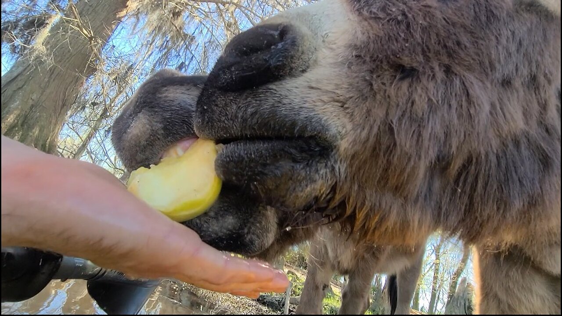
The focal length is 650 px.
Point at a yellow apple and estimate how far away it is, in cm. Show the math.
Location: (179, 181)
Edges: (138, 197), (214, 168)
Span in pixels = sqrt((214 - 138)**2 + (197 - 168)**2) = 81 px
Physical span ~ 6.3 cm
Distance from the camera = focal length * physical span / span in pixels = 650 * 6.3 / 81 = 50.6 cm
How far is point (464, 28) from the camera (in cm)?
52.9
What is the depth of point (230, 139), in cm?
49.8
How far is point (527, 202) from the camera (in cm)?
55.6
